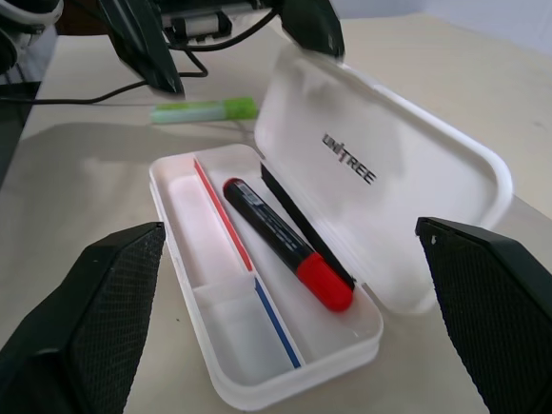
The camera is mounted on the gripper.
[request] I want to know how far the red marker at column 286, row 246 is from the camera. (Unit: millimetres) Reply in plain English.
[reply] Measured from the camera, the red marker at column 286, row 246 is 219 millimetres away.
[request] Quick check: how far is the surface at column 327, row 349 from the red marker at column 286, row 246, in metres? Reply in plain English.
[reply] Going straight from the surface at column 327, row 349 to the red marker at column 286, row 246 covers 0.062 metres.
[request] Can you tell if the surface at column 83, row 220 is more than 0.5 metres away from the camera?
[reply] nope
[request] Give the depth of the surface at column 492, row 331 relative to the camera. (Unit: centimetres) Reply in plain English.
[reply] In camera coordinates, the surface at column 492, row 331 has a depth of 7.2 centimetres.
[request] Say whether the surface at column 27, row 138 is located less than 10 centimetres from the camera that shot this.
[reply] nope
